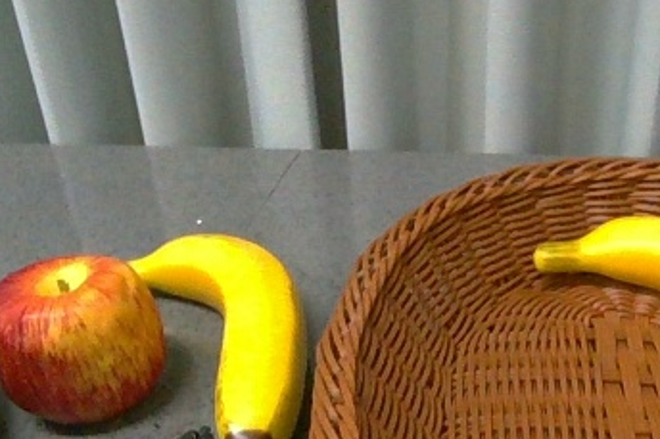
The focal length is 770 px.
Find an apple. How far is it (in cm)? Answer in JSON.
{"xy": [73, 340], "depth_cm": 31.1}
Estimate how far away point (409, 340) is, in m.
0.34
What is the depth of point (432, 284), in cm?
36.8
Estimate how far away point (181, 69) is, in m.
0.63
